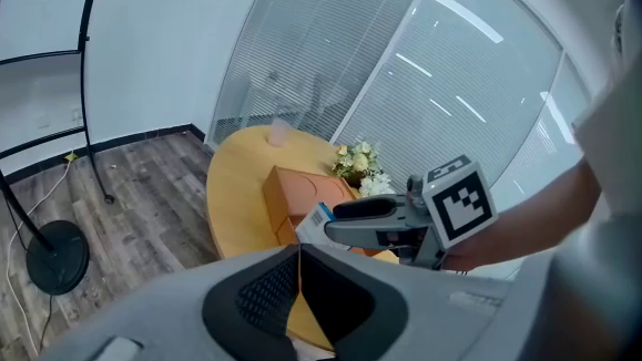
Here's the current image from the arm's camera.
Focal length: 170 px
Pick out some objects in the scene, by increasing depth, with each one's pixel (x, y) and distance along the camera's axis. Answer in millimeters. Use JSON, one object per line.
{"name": "orange cardboard box", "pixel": [289, 196], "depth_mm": 364}
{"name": "white flower bouquet", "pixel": [357, 164], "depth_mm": 616}
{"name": "clear plastic cup", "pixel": [279, 129], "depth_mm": 635}

